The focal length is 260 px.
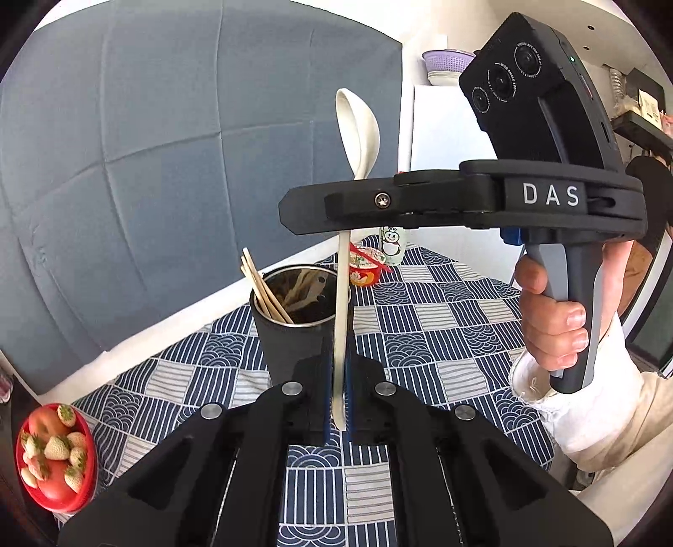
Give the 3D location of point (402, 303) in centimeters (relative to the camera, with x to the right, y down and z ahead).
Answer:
(13.0, 5.6, 49.0)

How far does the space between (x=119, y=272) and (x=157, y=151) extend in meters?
0.204

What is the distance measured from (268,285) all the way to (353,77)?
0.557 metres

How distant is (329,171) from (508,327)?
52.3 cm

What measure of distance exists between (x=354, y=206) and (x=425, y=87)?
2.887ft

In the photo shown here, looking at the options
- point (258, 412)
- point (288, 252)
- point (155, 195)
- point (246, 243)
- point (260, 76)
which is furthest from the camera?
point (288, 252)

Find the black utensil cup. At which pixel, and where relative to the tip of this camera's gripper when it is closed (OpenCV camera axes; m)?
(295, 328), offset (-0.034, 0.011, 0.084)

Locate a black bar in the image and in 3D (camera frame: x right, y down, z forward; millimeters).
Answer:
(379,206), at (15, -22, 84)

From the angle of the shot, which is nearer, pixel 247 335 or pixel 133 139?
pixel 133 139

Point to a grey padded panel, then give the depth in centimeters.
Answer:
(168, 147), 30.7 centimeters

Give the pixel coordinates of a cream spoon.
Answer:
(342, 295)

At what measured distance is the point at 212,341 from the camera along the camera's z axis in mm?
388

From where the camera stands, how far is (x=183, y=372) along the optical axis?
13.04 inches

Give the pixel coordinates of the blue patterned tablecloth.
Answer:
[421,328]

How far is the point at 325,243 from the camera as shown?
2.218 feet

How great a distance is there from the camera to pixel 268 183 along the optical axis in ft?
1.573

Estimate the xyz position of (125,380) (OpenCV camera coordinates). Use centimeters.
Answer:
(-34.5, 17.4, 29.2)

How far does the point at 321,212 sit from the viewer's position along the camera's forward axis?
9.3 cm

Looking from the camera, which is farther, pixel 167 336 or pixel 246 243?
pixel 246 243

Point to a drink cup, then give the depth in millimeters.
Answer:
[393,244], 571 millimeters

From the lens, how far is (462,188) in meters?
0.062

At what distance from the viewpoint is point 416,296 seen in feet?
1.664

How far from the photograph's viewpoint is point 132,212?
0.302 metres
